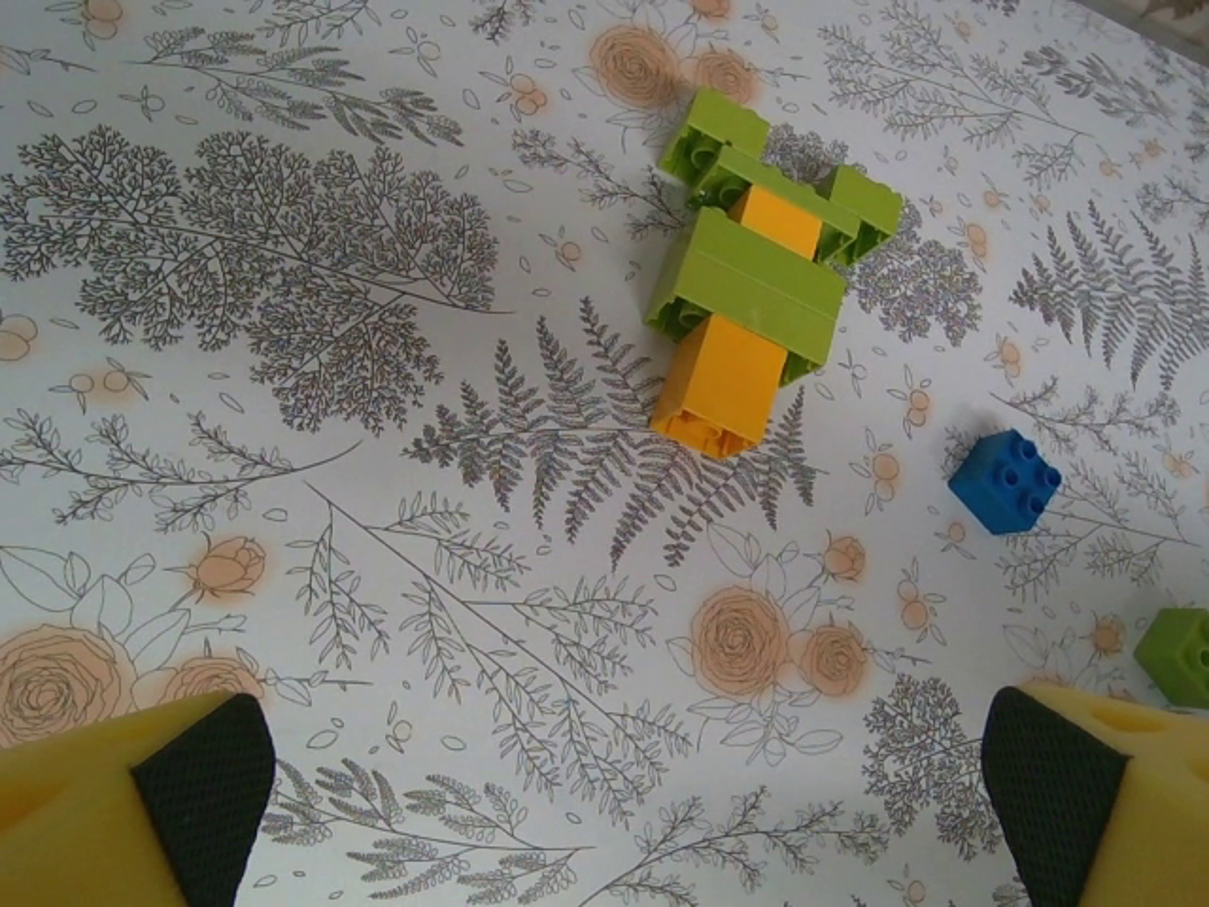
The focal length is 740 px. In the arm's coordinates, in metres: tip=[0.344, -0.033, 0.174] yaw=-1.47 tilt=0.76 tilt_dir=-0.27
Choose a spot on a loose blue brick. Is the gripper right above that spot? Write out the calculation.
Loose blue brick: pixel (1004, 480)
Going straight down, the gripper lands at: (463, 674)
Gap right in the image ≈ 0.211 m
Gap up in the image ≈ 0.070 m
Image right, in the arm's axes = (cos(yaw), sin(yaw)) = (cos(-1.47), sin(-1.47)) = (0.101, -0.995)
Image up, in the arm's axes = (-sin(yaw), cos(yaw)) = (0.995, 0.101)
Move = gap right × image right + gap up × image up = 0.211 × (0.101, -0.995) + 0.070 × (0.995, 0.101) = (0.091, -0.203) m
Goal = tip + move = (0.344, -0.033) + (0.091, -0.203) = (0.435, -0.236) m
Distance to move = √(0.091² + (-0.203)²) = 0.222 m
Lined up (within 0.02 m)? 0.222 ≥ 0.02, so no
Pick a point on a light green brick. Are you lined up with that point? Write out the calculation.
Light green brick: pixel (1181, 652)
Going straight down, the gripper lands at: (463, 674)
Gap right in the image ≈ 0.303 m
Gap up in the image ≈ 0.001 m
Image right, in the arm's axes = (cos(yaw), sin(yaw)) = (cos(-1.47), sin(-1.47)) = (0.101, -0.995)
Image up, in the arm's axes = (-sin(yaw), cos(yaw)) = (0.995, 0.101)
Move = gap right × image right + gap up × image up = 0.303 × (0.101, -0.995) + 0.001 × (0.995, 0.101) = (0.032, -0.301) m
Goal = tip + move = (0.344, -0.033) + (0.032, -0.301) = (0.376, -0.334) m
Distance to move = √(0.032² + (-0.301)²) = 0.303 m
Lined up (within 0.02 m)? 0.303 ≥ 0.02, so no
